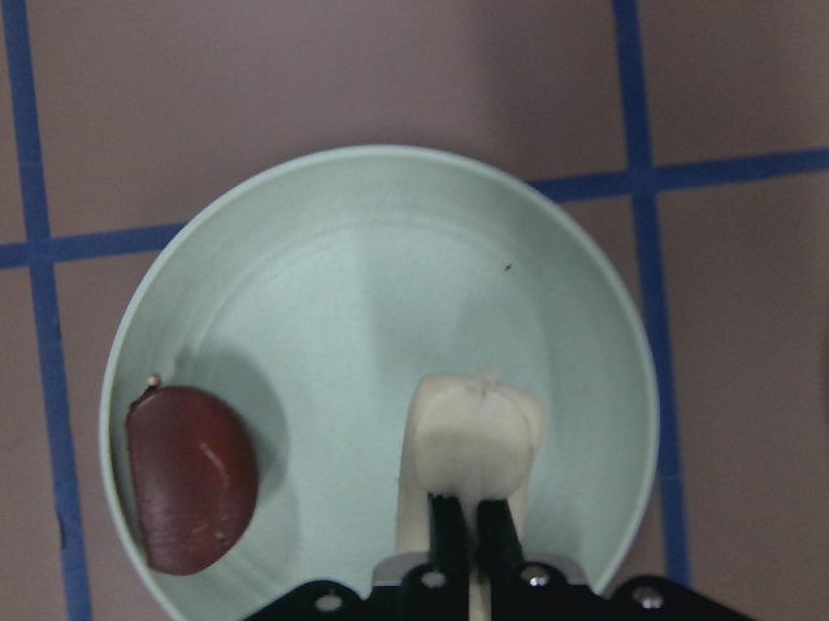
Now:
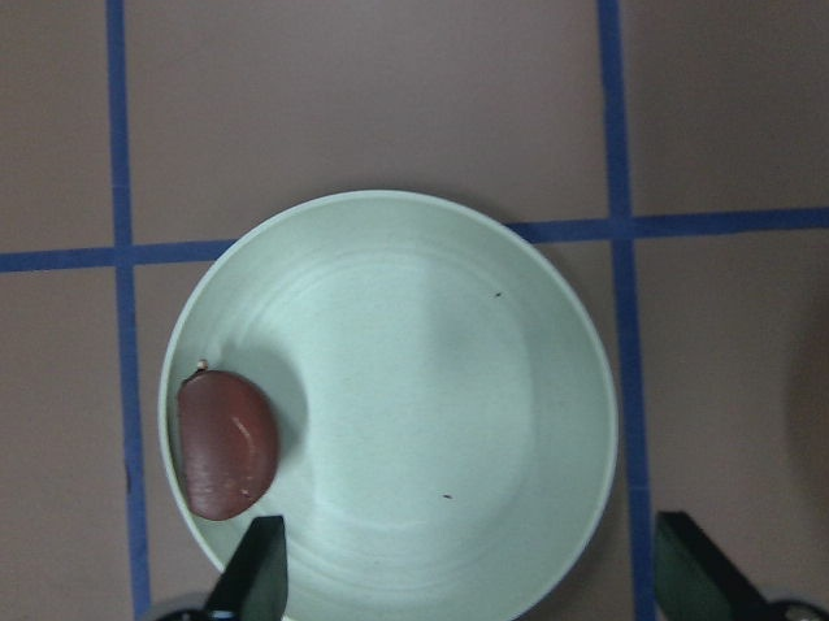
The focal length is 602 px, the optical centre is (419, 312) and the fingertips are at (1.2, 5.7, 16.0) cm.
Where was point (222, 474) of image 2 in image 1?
[189, 517]
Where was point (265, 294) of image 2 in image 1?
[227, 286]
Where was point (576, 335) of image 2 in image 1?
[604, 309]
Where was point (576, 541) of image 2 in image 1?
[614, 547]
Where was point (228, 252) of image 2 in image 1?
[177, 238]
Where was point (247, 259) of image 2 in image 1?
[203, 244]
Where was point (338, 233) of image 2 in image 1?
[314, 205]
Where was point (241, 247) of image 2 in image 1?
[193, 230]
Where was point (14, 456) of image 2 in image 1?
out of view
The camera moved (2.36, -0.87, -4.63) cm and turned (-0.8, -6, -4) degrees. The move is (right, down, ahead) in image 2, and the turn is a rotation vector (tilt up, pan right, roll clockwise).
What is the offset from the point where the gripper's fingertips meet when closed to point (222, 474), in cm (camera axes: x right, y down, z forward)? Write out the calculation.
In image 1: (189, 517)
Lens distortion: small
With the camera's turn undone = (189, 517) rotated by (0.8, 6, 4) degrees = (247, 487)
Parallax in x = 247 - 222 = 25 px
Pixels from centre = 247 - 419 = -172 px
Depth = (focal length × move right - pixels from centre × move ahead) / parallax = (602 × 2.36 - (-172) × (-4.63)) / 25 = (1420.72 - 796.36) / 25 = 624.36 / 25 = 25.0 cm
Right of the camera = (x - centre x) × depth / focal length = (222 - 419) × 25.0 / 602 = -8.2 cm
Down from the camera = (y - centre y) × depth / focal length = (474 - 312) × 25.0 / 602 = 6.7 cm
From the fingertips = (right, down, depth) - fingertips = (-8.2, 6.7, 25.0) - (1.2, 5.7, 16.0) = (-9.4, 1.0, 9.0) cm
Between the fingers? no
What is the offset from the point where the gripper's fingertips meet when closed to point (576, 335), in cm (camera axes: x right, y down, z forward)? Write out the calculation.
In image 1: (604, 309)
Lens distortion: small
With the camera's turn undone = (604, 309) rotated by (0.8, 6, 4) degrees = (676, 316)
Parallax in x = 676 - 576 = 100 px
Pixels from centre = 676 - 419 = 257 px
Depth = (focal length × move right - pixels from centre × move ahead) / parallax = (602 × 2.36 - 257 × (-4.63)) / 100 = (1420.72 - (-1189.91)) / 100 = 2610.63 / 100 = 26.1 cm
Right of the camera = (x - centre x) × depth / focal length = (576 - 419) × 26.1 / 602 = 6.8 cm
Down from the camera = (y - centre y) × depth / focal length = (335 - 312) × 26.1 / 602 = 1.0 cm
From the fingertips = (right, down, depth) - fingertips = (6.8, 1.0, 26.1) - (1.2, 5.7, 16.0) = (5.6, -4.7, 10.1) cm
Between the fingers? no
